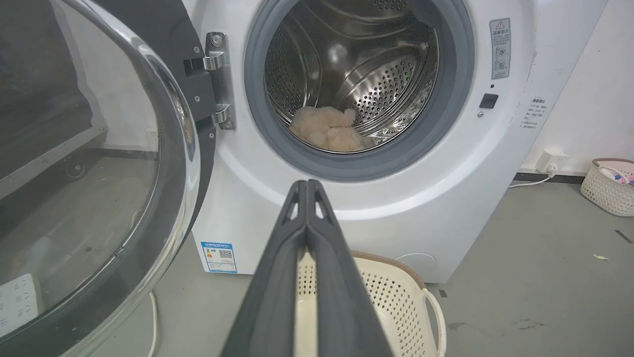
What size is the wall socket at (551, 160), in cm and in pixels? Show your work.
Real size: about 10.8 cm
Edges: (545, 172), (558, 150)
Size in pixels = sqrt((558 - 545)^2 + (172 - 150)^2) = 26 px
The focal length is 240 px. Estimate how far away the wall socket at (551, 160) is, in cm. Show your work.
Depth = focal length * real size / size in pixels = 240 * 10.8 / 26 = 99.7 cm
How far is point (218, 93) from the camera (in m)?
0.36
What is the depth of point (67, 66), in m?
0.18
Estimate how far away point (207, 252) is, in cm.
54.9
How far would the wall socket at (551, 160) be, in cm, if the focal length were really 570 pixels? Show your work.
Depth = focal length * real size / size in pixels = 570 * 10.8 / 26 = 236.8 cm
